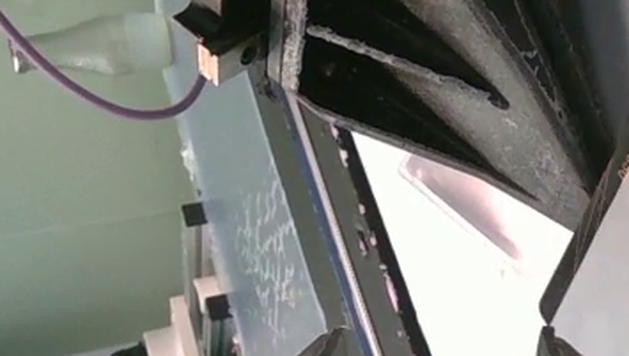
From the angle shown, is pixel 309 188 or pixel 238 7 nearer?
pixel 238 7

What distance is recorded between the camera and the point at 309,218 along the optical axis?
46.0 centimetres

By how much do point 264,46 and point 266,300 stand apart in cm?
47.4

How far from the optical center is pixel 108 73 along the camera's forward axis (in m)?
0.949

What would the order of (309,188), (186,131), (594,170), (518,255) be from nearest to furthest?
1. (594,170)
2. (518,255)
3. (309,188)
4. (186,131)

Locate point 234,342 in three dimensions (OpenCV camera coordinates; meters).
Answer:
(-0.094, 0.200, 0.938)

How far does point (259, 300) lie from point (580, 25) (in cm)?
53.2

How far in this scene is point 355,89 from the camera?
19.5 centimetres

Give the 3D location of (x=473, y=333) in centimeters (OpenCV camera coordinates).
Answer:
(5.9, 5.8, 27.7)

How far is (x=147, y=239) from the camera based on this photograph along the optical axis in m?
1.877

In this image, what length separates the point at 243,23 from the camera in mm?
192

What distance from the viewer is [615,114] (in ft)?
0.553

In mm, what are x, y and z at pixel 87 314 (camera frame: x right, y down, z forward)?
(-561, 348, 2020)

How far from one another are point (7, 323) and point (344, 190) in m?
1.776

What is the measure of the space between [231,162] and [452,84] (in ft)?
1.745

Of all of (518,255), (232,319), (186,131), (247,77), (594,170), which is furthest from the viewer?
(186,131)

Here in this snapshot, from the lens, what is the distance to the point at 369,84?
0.639 feet

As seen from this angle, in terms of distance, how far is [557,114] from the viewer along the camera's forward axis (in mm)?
164

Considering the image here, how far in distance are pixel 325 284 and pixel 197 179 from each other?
0.517 metres

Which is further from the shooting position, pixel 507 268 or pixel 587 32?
pixel 507 268

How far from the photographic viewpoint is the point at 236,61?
0.628ft

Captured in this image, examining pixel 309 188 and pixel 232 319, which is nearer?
pixel 309 188

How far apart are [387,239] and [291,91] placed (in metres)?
0.172
